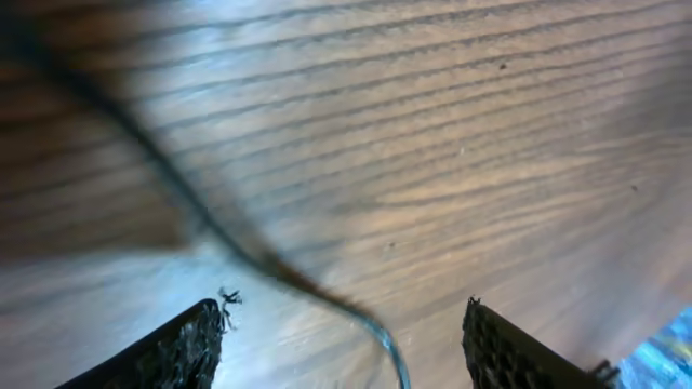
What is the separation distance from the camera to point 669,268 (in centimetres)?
46.3

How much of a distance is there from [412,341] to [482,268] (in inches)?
2.30

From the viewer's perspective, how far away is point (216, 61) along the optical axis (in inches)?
3.45

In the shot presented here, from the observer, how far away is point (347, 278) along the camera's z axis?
0.484ft

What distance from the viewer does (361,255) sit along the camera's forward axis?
0.146 meters

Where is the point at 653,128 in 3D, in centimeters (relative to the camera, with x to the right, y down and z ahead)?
(21.3, -4.7, 24.2)

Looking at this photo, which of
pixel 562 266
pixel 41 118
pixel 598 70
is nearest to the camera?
pixel 41 118

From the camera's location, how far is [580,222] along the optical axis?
0.247 m

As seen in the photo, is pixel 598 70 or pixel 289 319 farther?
pixel 598 70

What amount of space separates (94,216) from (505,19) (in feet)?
0.488

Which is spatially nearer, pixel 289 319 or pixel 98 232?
pixel 98 232

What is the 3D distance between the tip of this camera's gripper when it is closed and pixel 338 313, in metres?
0.062

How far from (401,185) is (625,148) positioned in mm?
191

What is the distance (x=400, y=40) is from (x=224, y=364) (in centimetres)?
13.3

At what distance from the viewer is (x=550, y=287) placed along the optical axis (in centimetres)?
27.2

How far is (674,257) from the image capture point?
446 millimetres

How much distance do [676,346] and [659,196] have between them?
2.400 ft

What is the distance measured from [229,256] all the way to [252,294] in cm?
2.0

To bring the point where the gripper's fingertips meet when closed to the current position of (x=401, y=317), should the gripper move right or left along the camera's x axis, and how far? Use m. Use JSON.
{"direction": "right", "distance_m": 0.029}

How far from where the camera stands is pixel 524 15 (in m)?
0.135

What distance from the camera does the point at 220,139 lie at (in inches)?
3.79

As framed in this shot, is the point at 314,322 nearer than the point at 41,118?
No

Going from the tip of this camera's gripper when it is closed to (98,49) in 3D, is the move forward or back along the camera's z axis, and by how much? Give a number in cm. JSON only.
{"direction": "back", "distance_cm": 2.0}

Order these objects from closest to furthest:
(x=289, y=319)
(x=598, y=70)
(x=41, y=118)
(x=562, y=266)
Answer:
(x=41, y=118), (x=289, y=319), (x=598, y=70), (x=562, y=266)

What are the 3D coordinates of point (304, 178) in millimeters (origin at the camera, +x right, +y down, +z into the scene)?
(-14, -5, 116)

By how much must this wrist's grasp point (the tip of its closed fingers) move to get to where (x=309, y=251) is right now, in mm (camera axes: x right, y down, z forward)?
(-13, -13, 35)

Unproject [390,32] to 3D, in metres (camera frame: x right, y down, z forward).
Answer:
(0.014, -0.050, 0.109)
